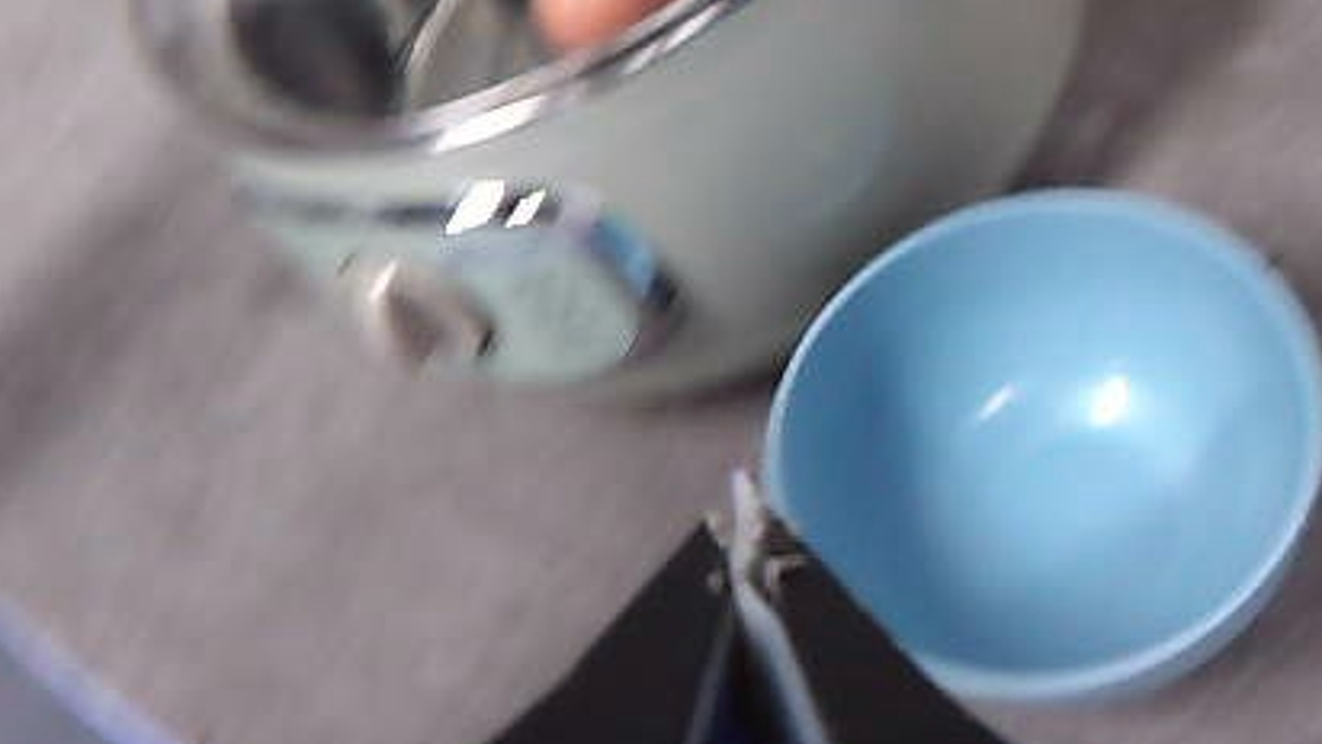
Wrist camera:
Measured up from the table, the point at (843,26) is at eleven centimetres.
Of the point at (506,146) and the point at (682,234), the point at (506,146) is higher.
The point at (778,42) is twelve centimetres above the table.
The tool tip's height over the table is twenty-two centimetres.
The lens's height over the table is thirty-three centimetres.
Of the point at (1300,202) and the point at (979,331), the point at (979,331) is higher.
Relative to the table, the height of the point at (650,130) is twelve centimetres.
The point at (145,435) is zero centimetres above the table.
